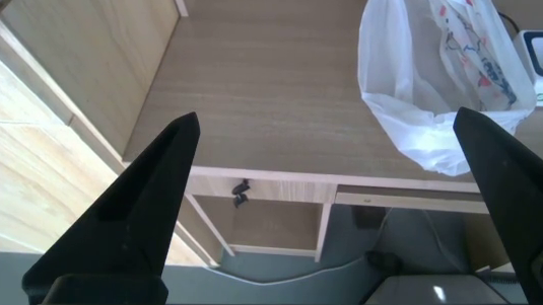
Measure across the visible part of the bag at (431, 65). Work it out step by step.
Physical size ≈ 20.5 cm
Edges: (361, 91), (509, 38)
Apparent size = √((509 − 361)² + (91 − 38)²) = 157 px
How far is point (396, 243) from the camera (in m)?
1.066
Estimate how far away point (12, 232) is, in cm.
77.9
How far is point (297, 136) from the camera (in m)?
0.491
